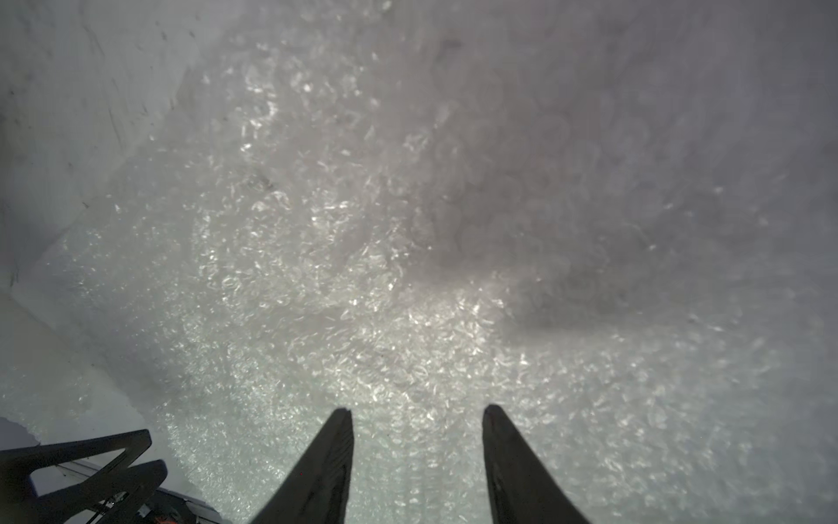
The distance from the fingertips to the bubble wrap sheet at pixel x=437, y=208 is 7.1 centimetres.
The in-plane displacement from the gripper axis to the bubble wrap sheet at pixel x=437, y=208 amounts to 0.8 centimetres to the right and 5.4 centimetres up.
